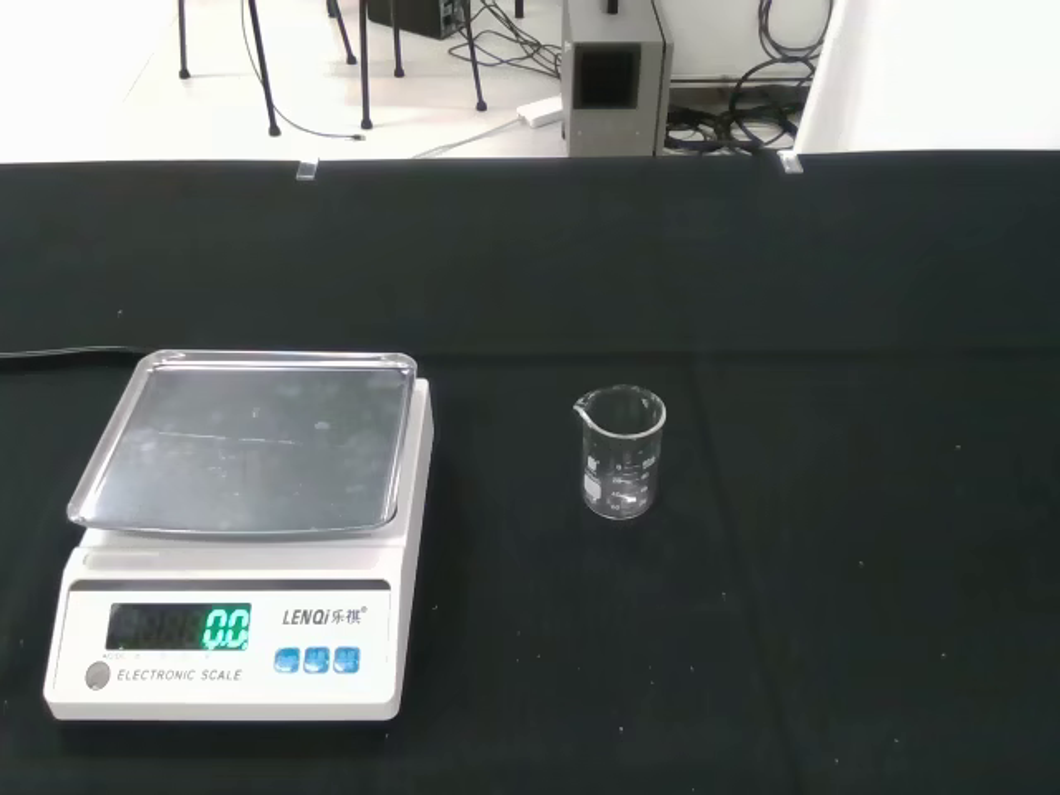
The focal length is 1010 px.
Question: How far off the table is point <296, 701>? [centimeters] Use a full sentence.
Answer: Point <296, 701> is 2.3 centimeters above the table.

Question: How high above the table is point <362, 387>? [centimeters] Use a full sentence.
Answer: Measured up from the table, point <362, 387> is at 7.2 centimeters.

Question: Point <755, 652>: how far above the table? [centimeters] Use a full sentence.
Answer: Measured up from the table, point <755, 652> is at 0.0 centimeters.

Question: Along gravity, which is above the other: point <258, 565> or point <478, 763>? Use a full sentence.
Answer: Of point <258, 565> and point <478, 763>, point <258, 565> is higher.

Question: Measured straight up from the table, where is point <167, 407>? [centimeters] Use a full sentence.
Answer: Measured up from the table, point <167, 407> is at 7.3 centimeters.

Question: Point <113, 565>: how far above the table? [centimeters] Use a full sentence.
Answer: Relative to the table, the height of point <113, 565> is 5.5 centimeters.

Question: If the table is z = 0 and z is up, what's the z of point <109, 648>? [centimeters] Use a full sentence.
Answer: Relative to the table, the height of point <109, 648> is 3.4 centimeters.

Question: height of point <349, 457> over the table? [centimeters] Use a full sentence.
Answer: Point <349, 457> is 7.2 centimeters above the table.

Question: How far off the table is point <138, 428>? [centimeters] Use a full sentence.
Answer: Measured up from the table, point <138, 428> is at 7.3 centimeters.

